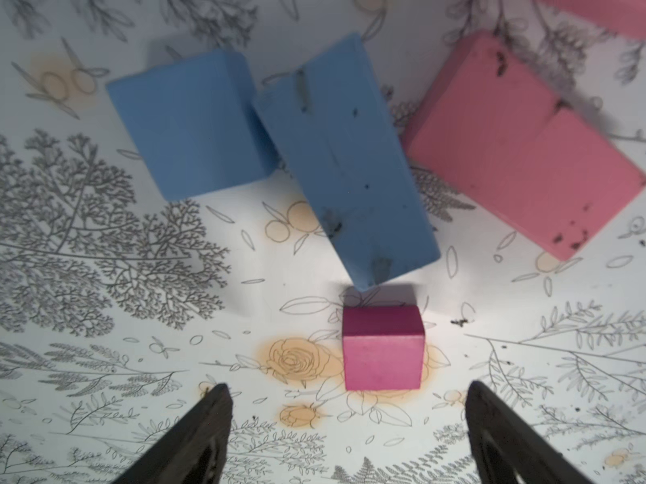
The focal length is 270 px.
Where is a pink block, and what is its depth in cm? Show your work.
Location: (382, 333)
Edge pixels: (382, 306), (385, 389)
Size in the image = sqrt((385 - 382)^2 + (389 - 306)^2) = 83 px
Physical size: about 3.1 cm
Distance = focal length * physical size / size in the image = 270 * 3.1 / 83 = 10.1 cm
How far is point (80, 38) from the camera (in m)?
0.072
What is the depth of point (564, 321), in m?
0.111
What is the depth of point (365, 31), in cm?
7.0
